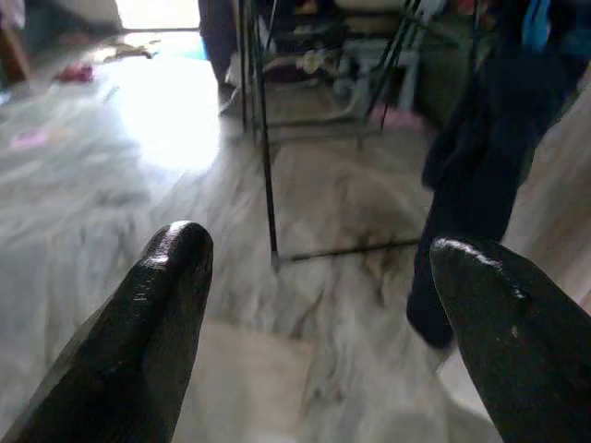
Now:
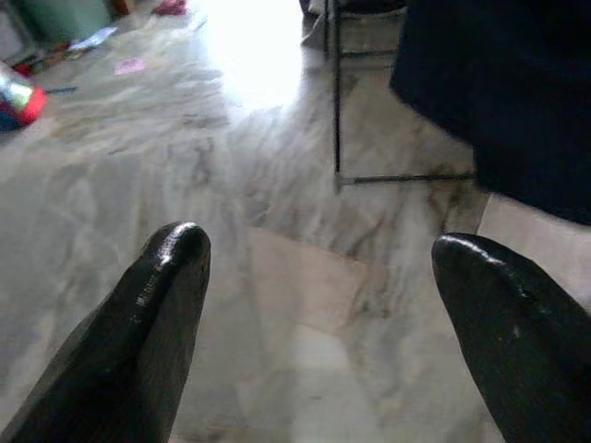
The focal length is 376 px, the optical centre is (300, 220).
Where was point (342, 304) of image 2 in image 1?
[292, 393]
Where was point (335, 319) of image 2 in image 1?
[287, 413]
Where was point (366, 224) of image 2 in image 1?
[306, 301]
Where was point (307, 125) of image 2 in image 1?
[232, 197]
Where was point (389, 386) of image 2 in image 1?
out of view
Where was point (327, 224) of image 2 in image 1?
[266, 304]
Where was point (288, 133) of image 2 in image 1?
[215, 207]
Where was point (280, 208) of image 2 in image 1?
[214, 291]
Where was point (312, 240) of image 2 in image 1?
[253, 323]
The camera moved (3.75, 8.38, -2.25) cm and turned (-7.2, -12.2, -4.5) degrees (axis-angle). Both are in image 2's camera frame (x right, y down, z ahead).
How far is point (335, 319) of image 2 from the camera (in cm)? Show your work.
Match in image 1: (287, 413)
Lens distortion: small
Without the rotation = (287, 413) rotated by (7.2, 12.2, 4.5) degrees = (354, 360)
Disparity in y = 360 - 319 = 41 px
Pixels from centre = 360 - 220 = 140 px
Depth = (focal length * move down - pixels from centre * move ahead) / disparity = (376 * 8.38 - 140 * (-2.25)) / 41 = (3150.88 - (-315)) / 41 = 3465.88 / 41 = 84.5 cm
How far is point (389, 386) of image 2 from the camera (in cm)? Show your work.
Match in image 1: out of view, so can't triangulate
Depth ≈ 75.0 cm
